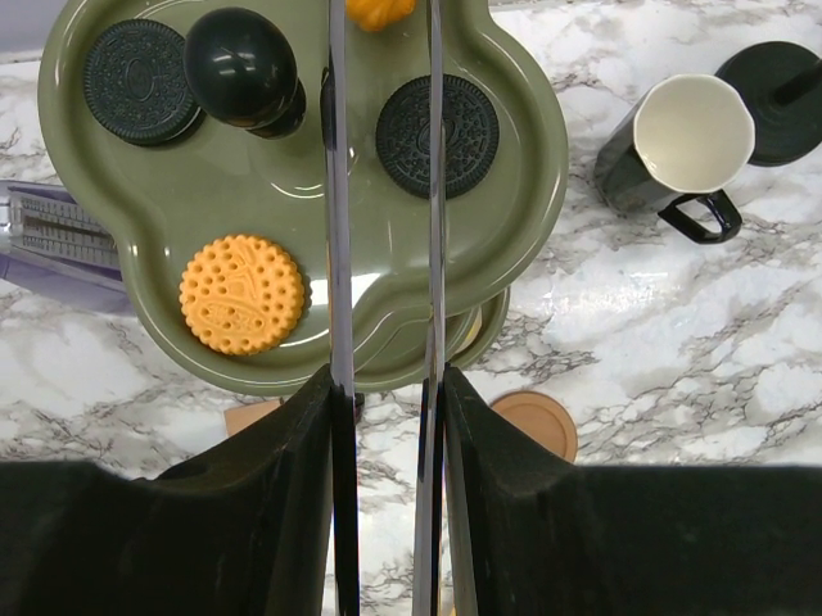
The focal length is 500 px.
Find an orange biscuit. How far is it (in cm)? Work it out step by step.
Position in the image: (240, 288)
Opposite edges: (180, 295), (303, 295)
Size in pixels = 303 - 180 = 123 px
True size ≈ 4.8 cm
Depth = focal length × true size / size in pixels = 500 × 4.8 / 123 = 19.5 cm
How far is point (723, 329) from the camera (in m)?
0.45
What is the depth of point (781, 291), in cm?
44.9
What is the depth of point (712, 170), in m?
0.34
